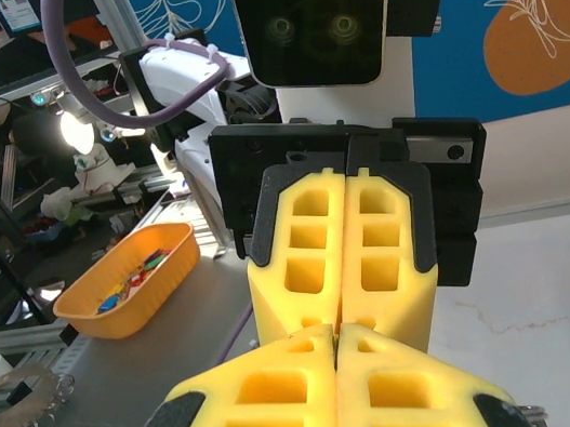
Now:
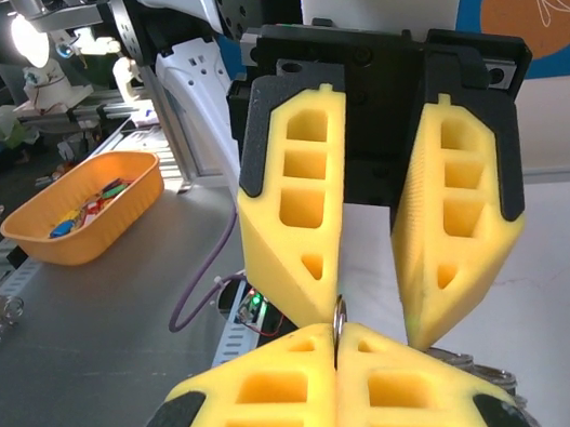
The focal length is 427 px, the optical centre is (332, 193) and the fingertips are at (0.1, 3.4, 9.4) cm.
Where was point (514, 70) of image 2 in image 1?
[472, 145]
